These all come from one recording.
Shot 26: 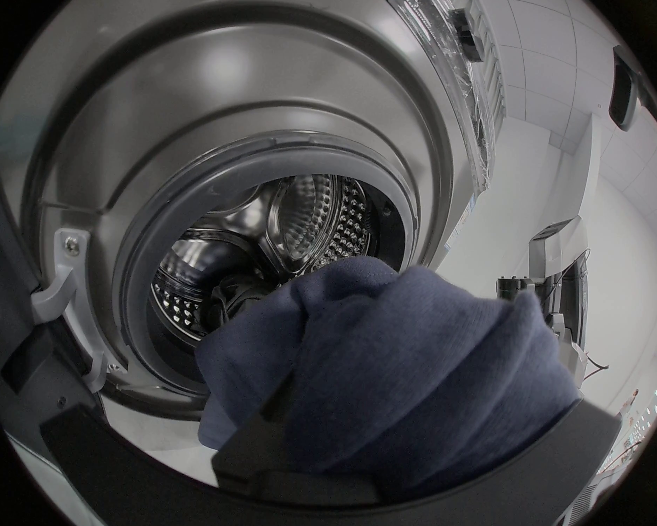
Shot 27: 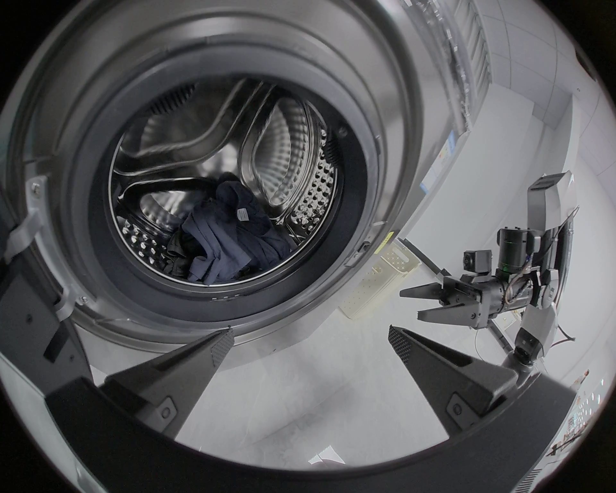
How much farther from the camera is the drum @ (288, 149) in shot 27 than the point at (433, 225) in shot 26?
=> 16.4cm.
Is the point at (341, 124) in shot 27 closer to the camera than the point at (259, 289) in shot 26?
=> Yes.
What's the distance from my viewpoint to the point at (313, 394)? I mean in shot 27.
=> Around 42.2cm.
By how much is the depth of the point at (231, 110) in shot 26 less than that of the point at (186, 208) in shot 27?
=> 28.6cm.
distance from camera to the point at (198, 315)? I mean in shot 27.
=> Around 20.0cm.
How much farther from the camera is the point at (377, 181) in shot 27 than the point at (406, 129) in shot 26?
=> 5.8cm.
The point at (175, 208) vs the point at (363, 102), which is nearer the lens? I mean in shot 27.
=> The point at (363, 102).
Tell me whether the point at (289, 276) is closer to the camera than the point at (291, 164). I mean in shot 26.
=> No.
